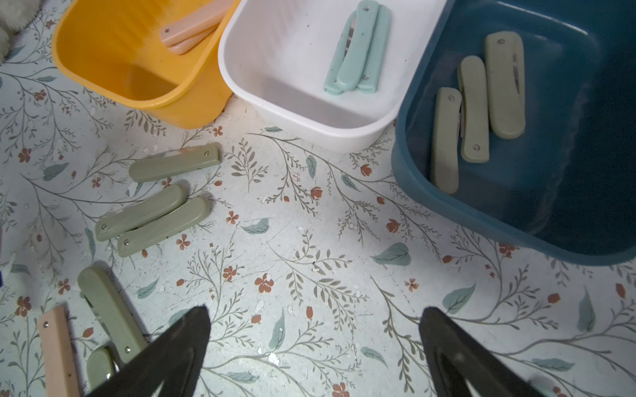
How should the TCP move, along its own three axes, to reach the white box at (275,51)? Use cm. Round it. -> Go 5 centimeters to the left, 11 centimeters up and 23 centimeters forward.
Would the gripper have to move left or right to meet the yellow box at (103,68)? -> Left.
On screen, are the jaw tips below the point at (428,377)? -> No.
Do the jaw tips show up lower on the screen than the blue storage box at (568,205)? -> Yes.
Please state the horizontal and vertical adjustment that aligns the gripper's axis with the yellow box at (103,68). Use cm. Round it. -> Aligning the claw with the yellow box at (103,68) in the gripper's own frame takes 25 centimeters to the left and 9 centimeters up.
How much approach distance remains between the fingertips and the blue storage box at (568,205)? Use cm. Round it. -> 10 centimeters ahead.
